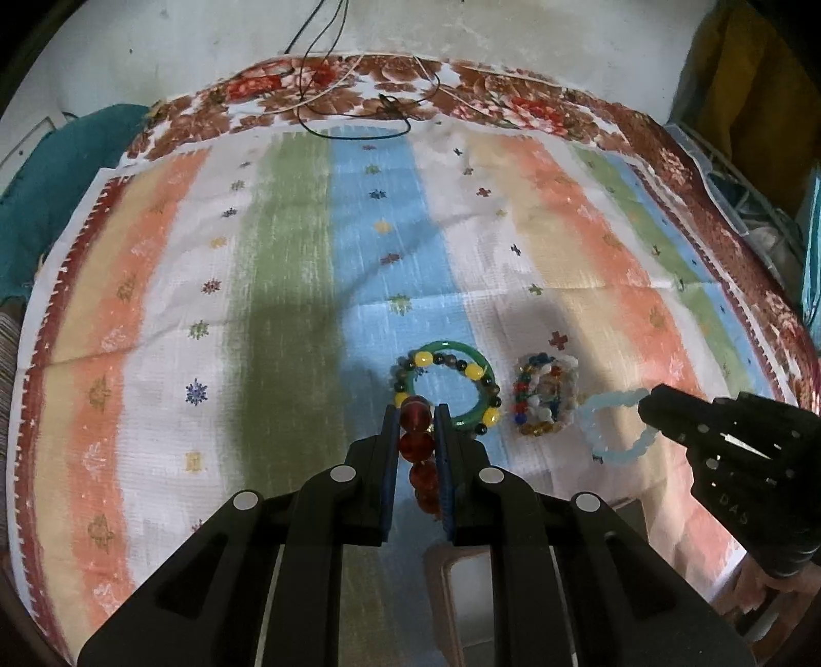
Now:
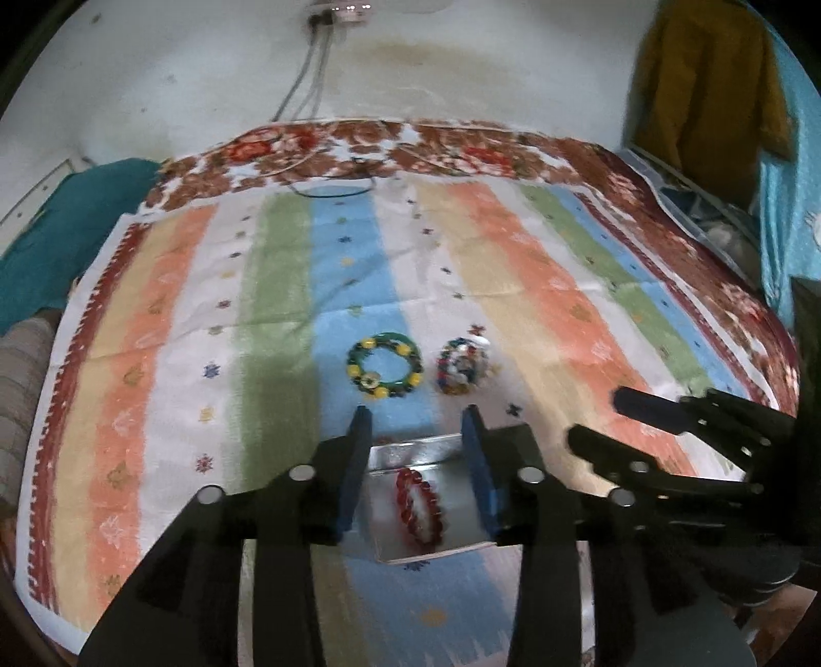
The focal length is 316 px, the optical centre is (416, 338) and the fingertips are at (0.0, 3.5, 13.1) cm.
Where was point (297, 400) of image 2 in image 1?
[320, 450]
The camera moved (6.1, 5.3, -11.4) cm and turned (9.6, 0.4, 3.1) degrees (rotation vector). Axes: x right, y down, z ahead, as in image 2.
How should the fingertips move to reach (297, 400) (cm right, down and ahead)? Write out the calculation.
In image 1: (320, 450)
Lens distortion: small
Corrected for the turn = (320, 450) rotated by (-9.6, -0.4, -3.1) degrees = (318, 520)
Disparity in y = 520 - 400 = 120 px
Pixels from centre = 520 - 338 = 182 px
Depth = (focal length * move down - pixels from centre * move ahead) / disparity = (316 * 5.3 - 182 * (-11.4)) / 120 = (1674.8 - (-2074.8)) / 120 = 3749.6 / 120 = 31.2 cm
Right of the camera ≈ -12.5 cm
Down from the camera ≈ 6.6 cm
From the fingertips = (right, down, depth) - fingertips = (-12.5, 6.6, 31.2) - (0.0, 3.5, 13.1) = (-12.5, 3.1, 18.1) cm
Between the fingers? no
